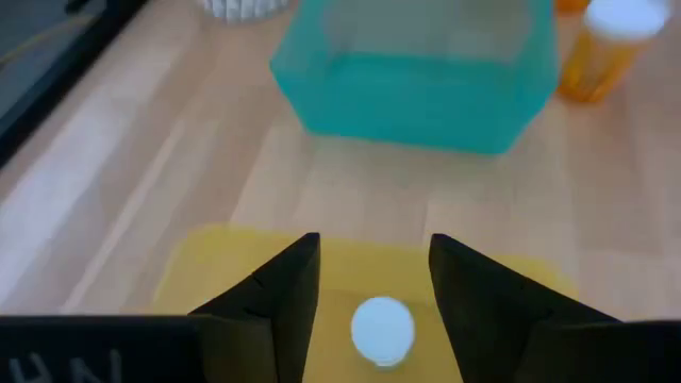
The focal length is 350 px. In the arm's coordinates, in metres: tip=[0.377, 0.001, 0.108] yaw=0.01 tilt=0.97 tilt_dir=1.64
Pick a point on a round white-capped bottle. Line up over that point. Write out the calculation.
Round white-capped bottle: pixel (382, 329)
Going straight down, the gripper lands at: (377, 304)
Error right in the image: about 0.001 m
Error up in the image: about -0.010 m
Image right, in the arm's axes = (cos(yaw), sin(yaw)) = (cos(0.01), sin(0.01)) = (1.000, 0.010)
Image up, in the arm's axes = (-sin(yaw), cos(yaw)) = (-0.010, 1.000)
Move = error right * image right + error up * image up = 0.001 * (1.000, 0.010) + (-0.010) * (-0.010, 1.000) = (0.001, -0.010) m
Target = tip + move = (0.377, 0.001) + (0.001, -0.010) = (0.378, -0.009) m
Length of the move = sqrt(0.001^2 + (-0.010)^2) = 0.010 m
Lined up before the move (within 0.02 m)? 0.010 < 0.02, so yes
